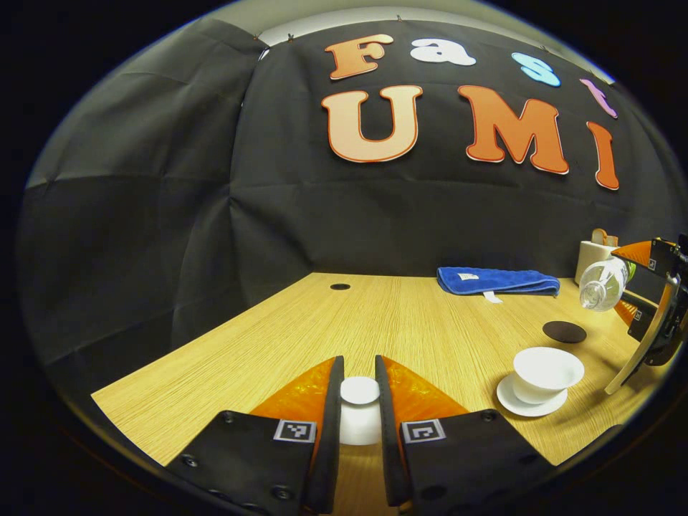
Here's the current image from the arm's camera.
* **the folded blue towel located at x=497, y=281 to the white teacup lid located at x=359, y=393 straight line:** 60.2 centimeters
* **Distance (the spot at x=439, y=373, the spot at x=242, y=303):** 71.5 centimeters
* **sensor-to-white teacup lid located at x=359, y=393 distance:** 9.8 centimeters
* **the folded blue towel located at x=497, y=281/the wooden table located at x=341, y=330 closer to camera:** the wooden table
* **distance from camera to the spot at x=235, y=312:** 71.4 centimeters
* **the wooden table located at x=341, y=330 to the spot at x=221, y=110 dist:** 79.0 centimeters
